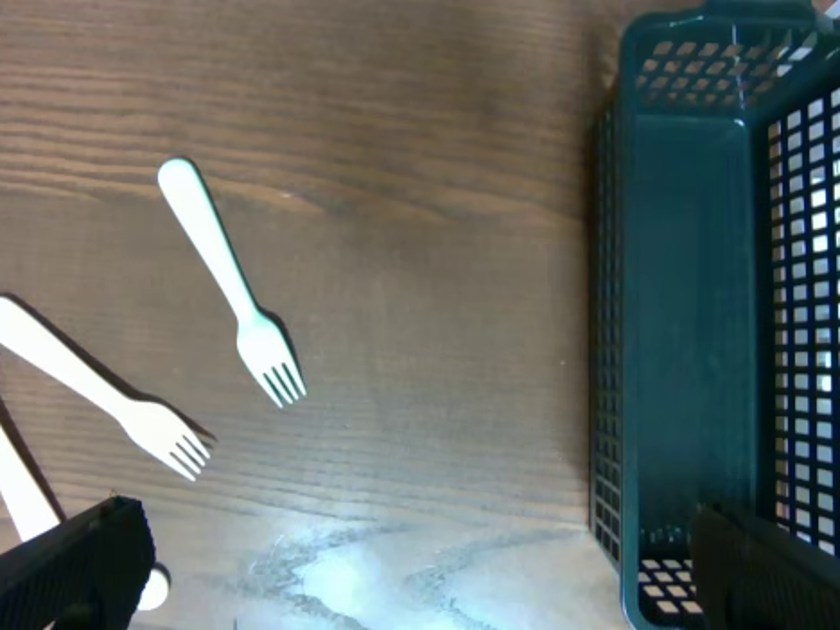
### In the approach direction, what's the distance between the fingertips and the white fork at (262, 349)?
22.7 cm

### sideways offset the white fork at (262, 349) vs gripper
8.7 cm left

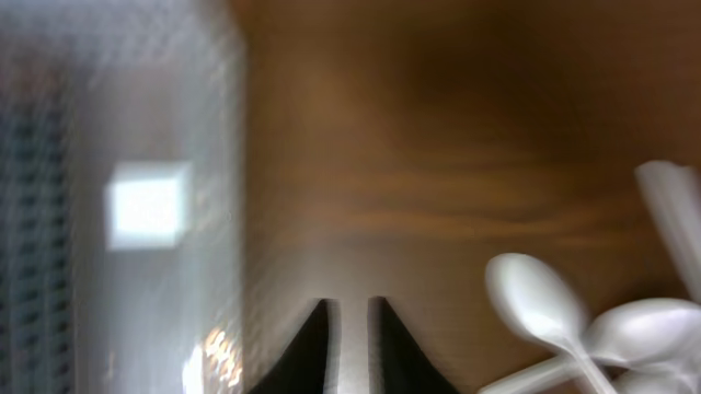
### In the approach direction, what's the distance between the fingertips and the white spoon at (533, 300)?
11.5 cm

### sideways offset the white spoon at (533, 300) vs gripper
12.4 cm right

